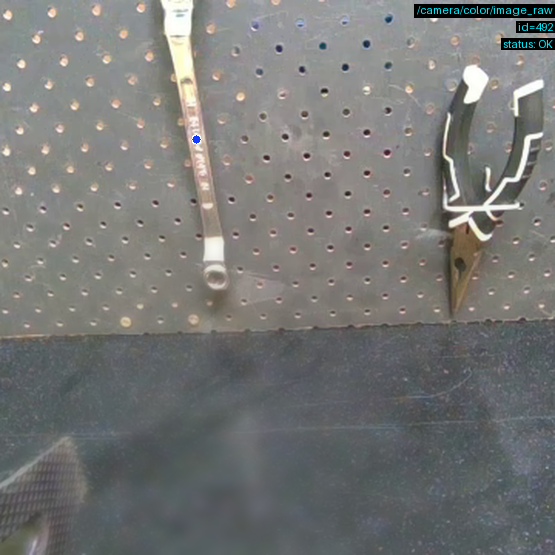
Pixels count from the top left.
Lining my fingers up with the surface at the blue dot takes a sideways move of 8.4 cm left.
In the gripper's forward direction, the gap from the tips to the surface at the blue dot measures 23.5 cm.
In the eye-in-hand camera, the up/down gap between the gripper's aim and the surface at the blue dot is 1.4 cm up.
